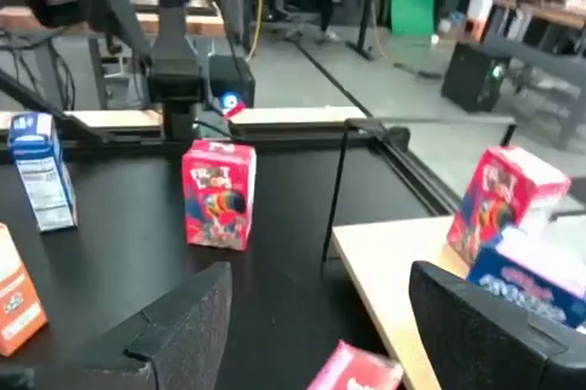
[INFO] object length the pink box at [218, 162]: 0.127 meters
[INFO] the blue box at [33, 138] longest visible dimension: 0.136 meters
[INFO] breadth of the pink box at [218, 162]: 0.078 meters
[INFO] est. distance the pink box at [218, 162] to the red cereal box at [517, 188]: 0.298 meters
